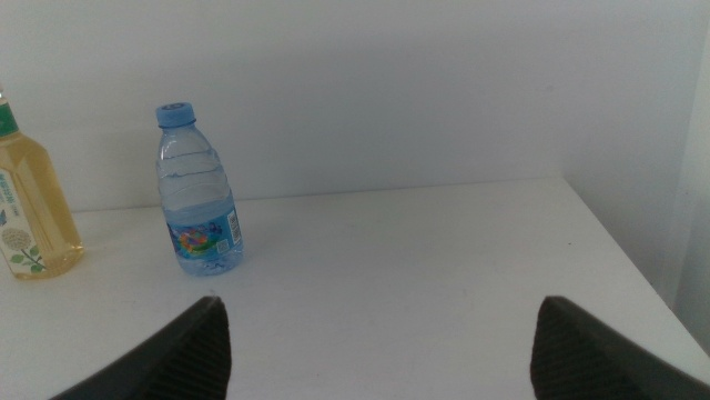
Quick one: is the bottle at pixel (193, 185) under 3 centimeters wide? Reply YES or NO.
NO
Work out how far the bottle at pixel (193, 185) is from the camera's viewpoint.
47.2 centimeters
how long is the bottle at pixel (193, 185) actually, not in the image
16.9 centimeters
